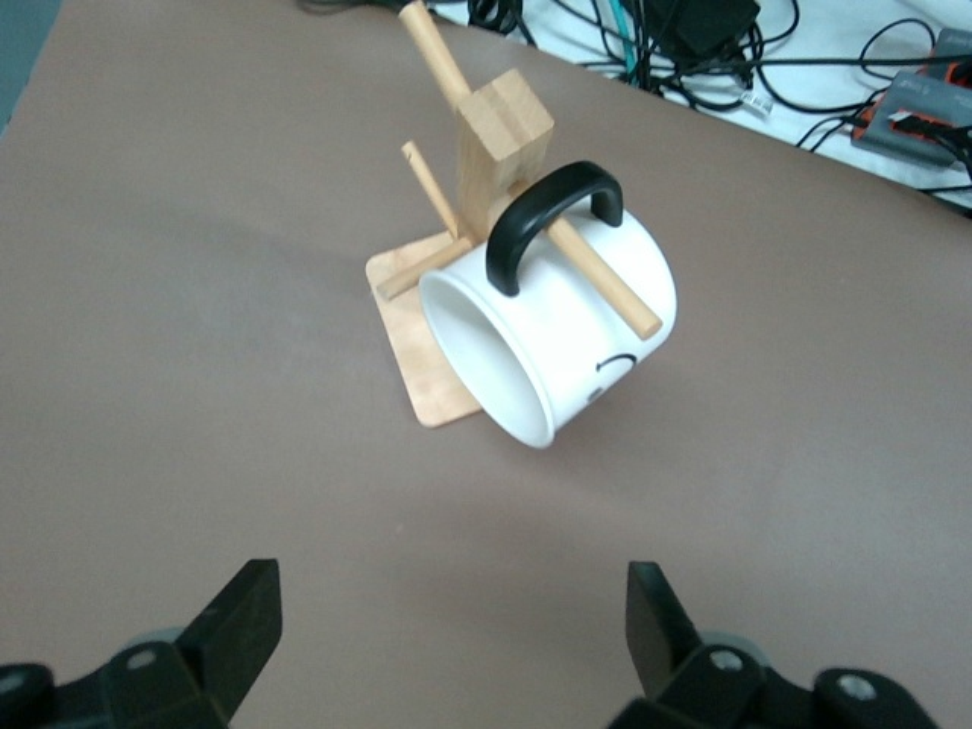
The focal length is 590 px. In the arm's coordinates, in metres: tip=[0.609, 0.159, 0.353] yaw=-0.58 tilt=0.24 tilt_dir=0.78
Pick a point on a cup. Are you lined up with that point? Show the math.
Cup: at (524, 330)
Where the gripper would land: (460, 501)
Error right in the image ≈ 0.028 m
Error up in the image ≈ 0.087 m
Image right, in the arm's axes = (cos(yaw), sin(yaw)) = (cos(-0.58), sin(-0.58)) = (0.836, -0.548)
Image up, in the arm's axes = (-sin(yaw), cos(yaw)) = (0.548, 0.836)
Move = error right × image right + error up × image up = 0.028 × (0.836, -0.548) + 0.087 × (0.548, 0.836) = (0.071, 0.057) m
New position = tip + move = (0.609, 0.159) + (0.071, 0.057) = (0.680, 0.216) m
Distance to move = √(0.071² + 0.057²) = 0.091 m
Lined up (within 0.02 m)? 0.091 ≥ 0.02, so no
